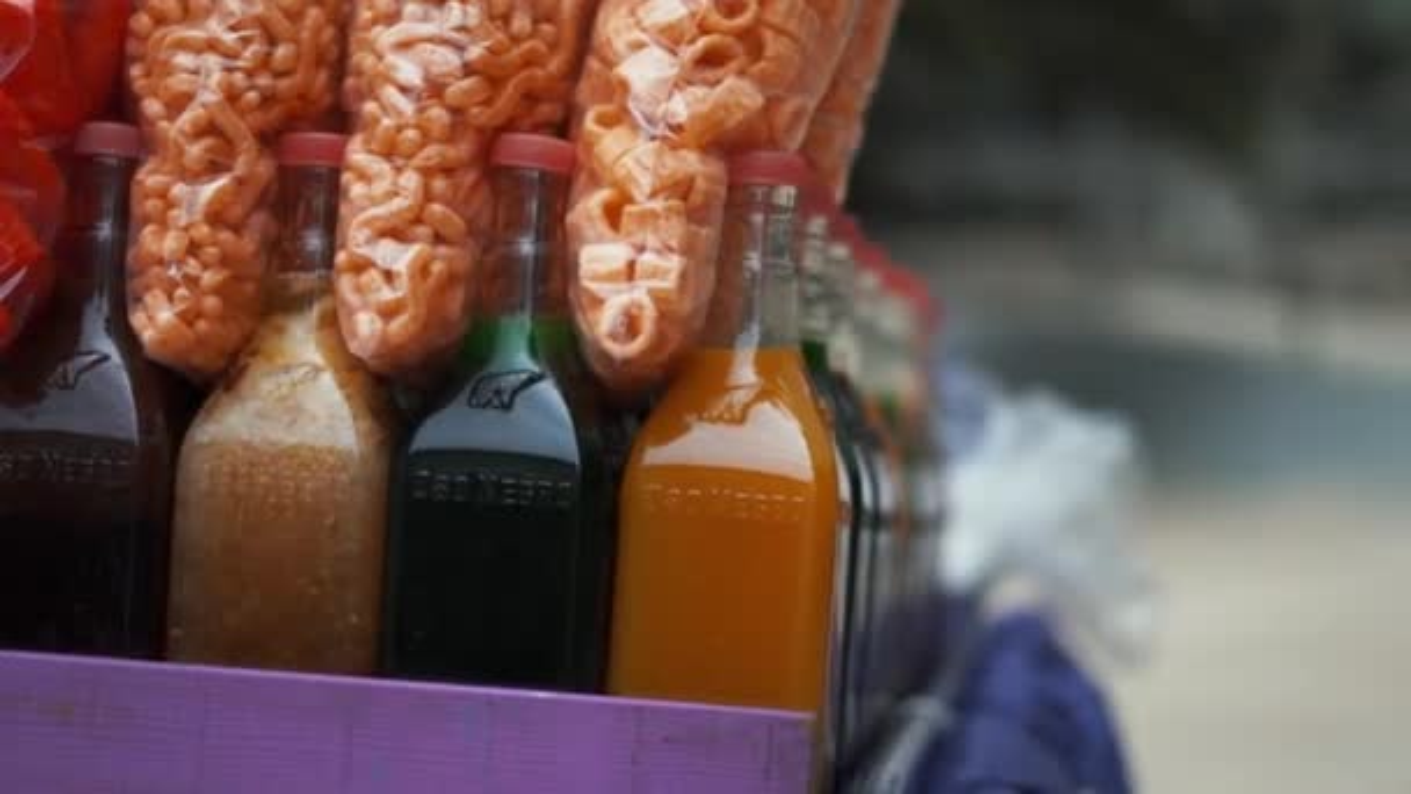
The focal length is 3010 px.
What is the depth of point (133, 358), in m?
1.179
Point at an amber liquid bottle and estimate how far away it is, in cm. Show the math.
Pixel: (732, 493)
Edges: (713, 702), (764, 154)
Size in the image = √((764 - 713)² + (702 - 154)²) = 550 px
Real size ≈ 20.9 cm
Depth = focal length · real size / size in the image = 3010 · 20.9 / 550 = 114.4 cm
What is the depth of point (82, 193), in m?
1.208
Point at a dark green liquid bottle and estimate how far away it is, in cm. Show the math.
Pixel: (509, 474)
Edges: (490, 683), (537, 140)
Size in the image = √((537 - 490)² + (683 - 140)²) = 545 px
Real size ≈ 20.7 cm
Depth = focal length · real size / size in the image = 3010 · 20.7 / 545 = 114.3 cm
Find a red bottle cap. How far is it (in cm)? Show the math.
Pixel: (534, 152)
Edges: (490, 149), (576, 159)
Size in the image = √((576 - 490)² + (159 - 149)²) = 87 px
Real size ≈ 3.4 cm
Depth = focal length · real size / size in the image = 3010 · 3.4 / 87 = 117.6 cm
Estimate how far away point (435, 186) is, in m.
1.165
